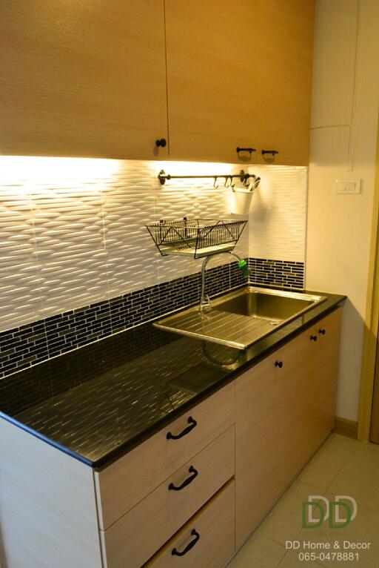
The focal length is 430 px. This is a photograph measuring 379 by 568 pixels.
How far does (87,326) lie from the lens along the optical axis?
66.9 inches

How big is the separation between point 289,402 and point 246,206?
993 millimetres

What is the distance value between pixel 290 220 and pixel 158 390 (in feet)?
4.95

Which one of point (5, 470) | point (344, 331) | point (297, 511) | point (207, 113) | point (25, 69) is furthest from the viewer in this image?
point (344, 331)

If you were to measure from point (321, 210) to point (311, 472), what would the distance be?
1399 millimetres

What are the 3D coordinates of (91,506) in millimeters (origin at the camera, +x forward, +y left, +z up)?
(1074, 245, -556)

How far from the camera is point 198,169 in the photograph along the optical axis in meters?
2.08

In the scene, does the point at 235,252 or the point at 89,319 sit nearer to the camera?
the point at 89,319

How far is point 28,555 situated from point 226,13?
201cm

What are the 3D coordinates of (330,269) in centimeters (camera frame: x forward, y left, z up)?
(242, -79, 8)

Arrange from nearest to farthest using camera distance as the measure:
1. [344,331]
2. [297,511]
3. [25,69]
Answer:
[25,69] → [297,511] → [344,331]

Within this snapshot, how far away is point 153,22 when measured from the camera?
1.36 m

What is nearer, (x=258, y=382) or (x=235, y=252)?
(x=258, y=382)

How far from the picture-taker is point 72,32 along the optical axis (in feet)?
3.74

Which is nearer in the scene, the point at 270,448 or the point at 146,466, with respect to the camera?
the point at 146,466

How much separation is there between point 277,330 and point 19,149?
1225 mm

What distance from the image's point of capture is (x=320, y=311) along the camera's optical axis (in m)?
2.10

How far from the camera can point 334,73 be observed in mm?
2229

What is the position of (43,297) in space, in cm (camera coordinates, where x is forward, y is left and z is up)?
(153, 52, -5)

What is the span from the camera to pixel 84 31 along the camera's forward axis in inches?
46.0

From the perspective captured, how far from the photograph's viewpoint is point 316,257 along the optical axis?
8.05ft

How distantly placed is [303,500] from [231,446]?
2.54 feet

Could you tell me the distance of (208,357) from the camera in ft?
5.18
